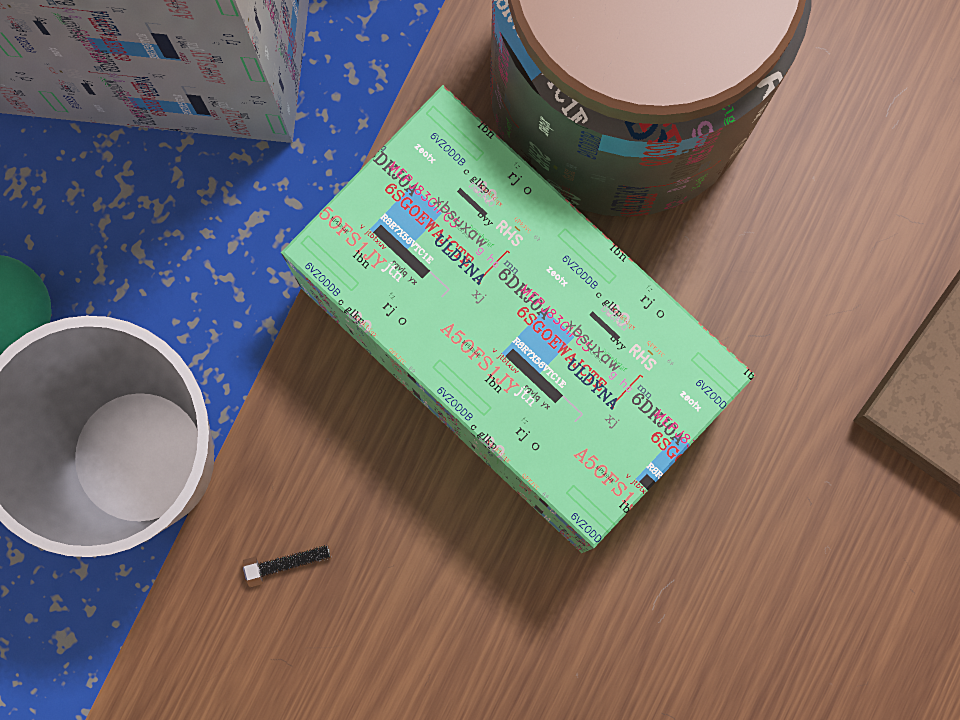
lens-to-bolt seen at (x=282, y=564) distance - 26.7in
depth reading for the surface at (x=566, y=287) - 24.4in
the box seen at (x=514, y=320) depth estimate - 24.4in
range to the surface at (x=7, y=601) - 26.9in
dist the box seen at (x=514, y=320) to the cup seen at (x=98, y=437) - 6.0in
